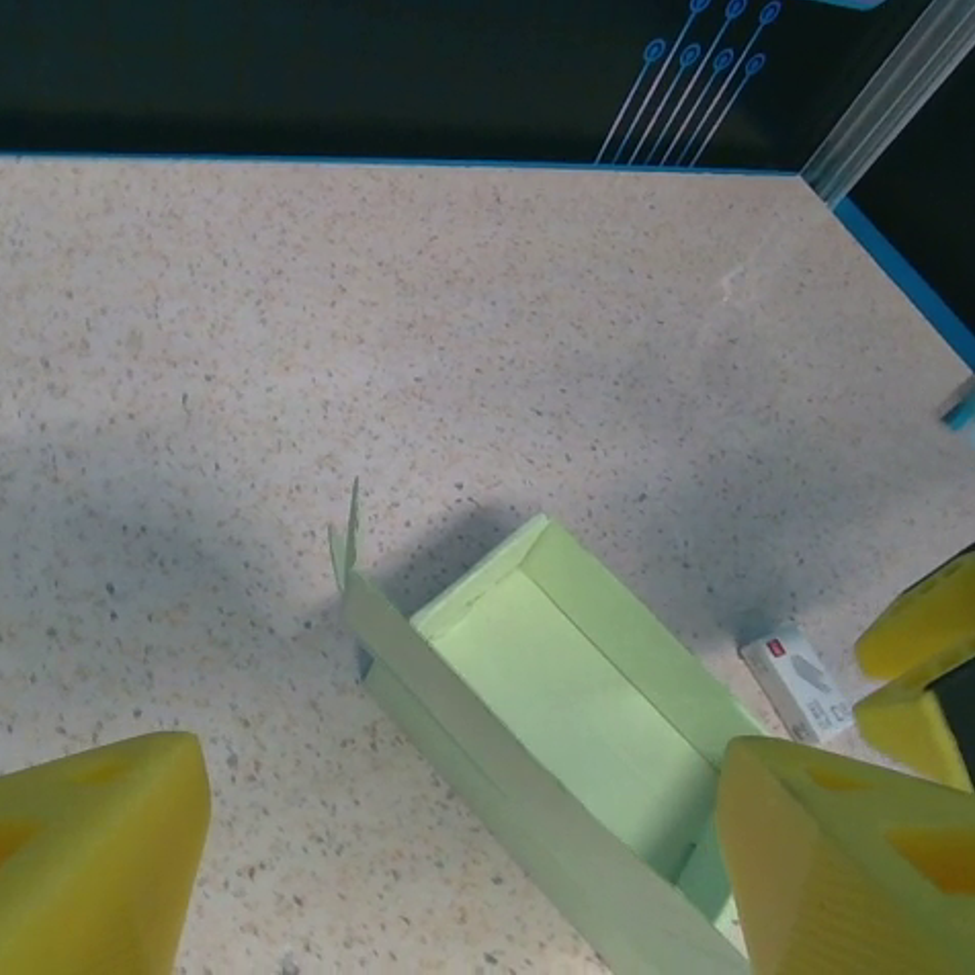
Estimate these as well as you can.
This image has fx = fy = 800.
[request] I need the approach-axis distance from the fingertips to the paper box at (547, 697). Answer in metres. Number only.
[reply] 0.206
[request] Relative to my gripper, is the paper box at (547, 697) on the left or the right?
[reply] right
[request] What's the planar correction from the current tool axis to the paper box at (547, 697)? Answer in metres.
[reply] 0.038 to the right, then 0.173 down
